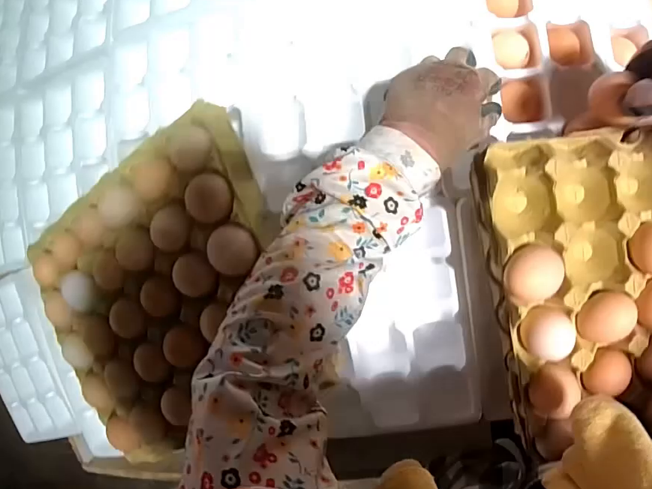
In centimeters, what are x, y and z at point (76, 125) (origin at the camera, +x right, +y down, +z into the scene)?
(-31.5, -13.7, 49.3)

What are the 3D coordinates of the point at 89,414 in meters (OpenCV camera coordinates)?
(-0.341, 0.220, 0.543)

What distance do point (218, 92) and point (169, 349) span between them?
0.256 m

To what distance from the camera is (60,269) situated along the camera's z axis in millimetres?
431

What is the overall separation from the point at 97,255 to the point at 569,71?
496mm

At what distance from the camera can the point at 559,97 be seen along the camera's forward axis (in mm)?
392

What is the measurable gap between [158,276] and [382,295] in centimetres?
26.0

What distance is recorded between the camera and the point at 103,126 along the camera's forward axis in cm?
48.7

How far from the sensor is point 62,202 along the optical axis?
1.698 ft

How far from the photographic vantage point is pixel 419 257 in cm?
52.8

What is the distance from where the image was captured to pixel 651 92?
23.0 centimetres

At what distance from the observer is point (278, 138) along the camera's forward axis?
0.455 meters

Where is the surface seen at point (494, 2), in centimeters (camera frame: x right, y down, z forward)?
(16.4, -26.3, 42.1)

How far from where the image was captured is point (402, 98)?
332mm

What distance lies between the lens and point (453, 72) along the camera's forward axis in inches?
12.54

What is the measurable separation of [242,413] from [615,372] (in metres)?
0.273
